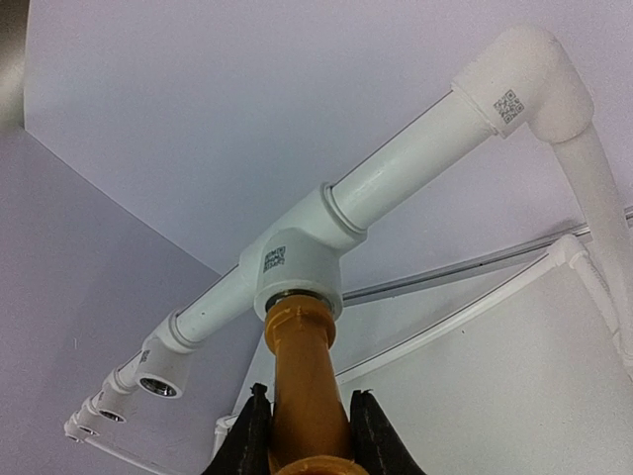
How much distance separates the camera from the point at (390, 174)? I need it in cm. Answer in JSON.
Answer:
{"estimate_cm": 13.0}
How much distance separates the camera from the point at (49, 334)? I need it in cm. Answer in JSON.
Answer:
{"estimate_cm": 64.0}
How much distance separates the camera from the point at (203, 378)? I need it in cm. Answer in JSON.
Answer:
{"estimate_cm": 87.4}
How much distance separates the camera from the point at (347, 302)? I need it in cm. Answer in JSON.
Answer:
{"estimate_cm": 78.9}
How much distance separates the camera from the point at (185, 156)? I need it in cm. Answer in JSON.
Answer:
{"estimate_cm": 59.8}
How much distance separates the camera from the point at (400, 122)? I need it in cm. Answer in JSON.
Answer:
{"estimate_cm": 41.2}
